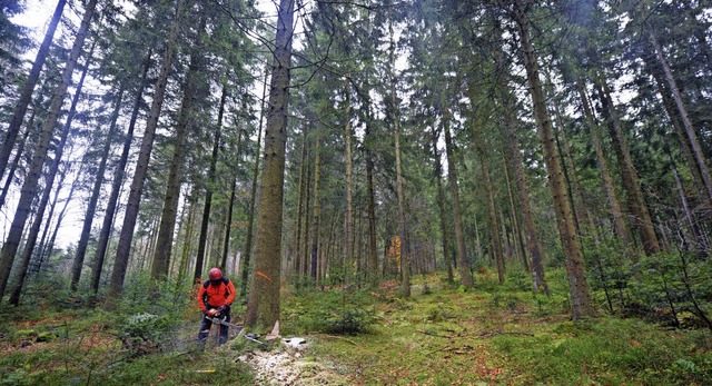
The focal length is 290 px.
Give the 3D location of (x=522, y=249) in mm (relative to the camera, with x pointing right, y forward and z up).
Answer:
(12524, 21688, -4272)

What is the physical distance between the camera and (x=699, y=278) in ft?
13.2

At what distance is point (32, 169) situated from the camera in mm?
8656

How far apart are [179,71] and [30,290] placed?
12416mm

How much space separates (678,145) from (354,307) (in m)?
22.3

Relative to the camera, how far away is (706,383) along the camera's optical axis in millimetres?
2949

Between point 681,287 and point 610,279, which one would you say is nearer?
point 681,287

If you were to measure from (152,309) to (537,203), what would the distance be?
26.5m

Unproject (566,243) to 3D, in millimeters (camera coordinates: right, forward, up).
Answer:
(4329, 5914, -1028)

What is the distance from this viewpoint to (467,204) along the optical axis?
21125mm

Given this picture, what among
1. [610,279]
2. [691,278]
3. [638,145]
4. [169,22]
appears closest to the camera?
[691,278]

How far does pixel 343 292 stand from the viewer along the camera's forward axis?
931cm

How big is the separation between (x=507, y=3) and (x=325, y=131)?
8.34m

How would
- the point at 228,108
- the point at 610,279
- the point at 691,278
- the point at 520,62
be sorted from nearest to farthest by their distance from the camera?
the point at 691,278 < the point at 610,279 < the point at 520,62 < the point at 228,108

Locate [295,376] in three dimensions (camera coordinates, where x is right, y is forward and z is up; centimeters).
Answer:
(-78, 371, -237)

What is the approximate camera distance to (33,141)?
16953 millimetres

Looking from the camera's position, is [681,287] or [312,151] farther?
[312,151]

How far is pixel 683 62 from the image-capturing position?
44.8 ft

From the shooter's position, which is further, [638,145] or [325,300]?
[638,145]

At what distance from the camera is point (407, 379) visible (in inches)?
154

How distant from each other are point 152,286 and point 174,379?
285 inches

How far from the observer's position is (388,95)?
14.5 meters

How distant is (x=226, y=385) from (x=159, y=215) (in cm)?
2755
